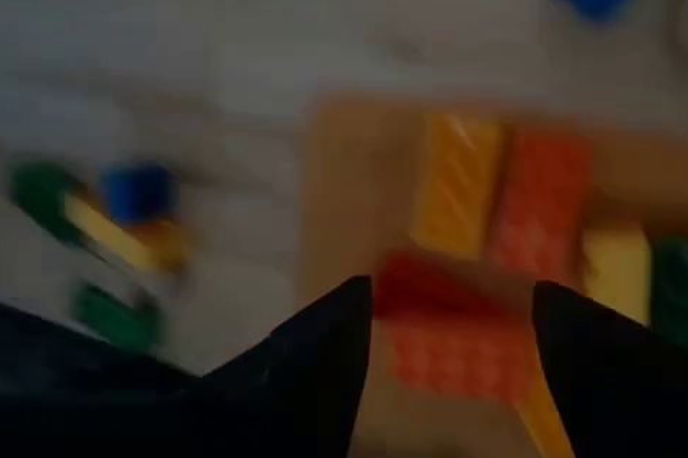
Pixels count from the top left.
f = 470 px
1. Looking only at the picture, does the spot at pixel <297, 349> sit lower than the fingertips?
Yes.
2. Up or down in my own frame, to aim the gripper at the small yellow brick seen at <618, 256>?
Down.
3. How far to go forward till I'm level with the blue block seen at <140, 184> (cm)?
17.7 cm.
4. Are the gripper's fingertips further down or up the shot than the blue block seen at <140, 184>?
Down.
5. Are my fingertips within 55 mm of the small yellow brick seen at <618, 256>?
No.
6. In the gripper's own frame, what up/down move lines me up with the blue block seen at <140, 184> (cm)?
Down by 2.8 cm.
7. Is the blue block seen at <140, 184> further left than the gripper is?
Yes.
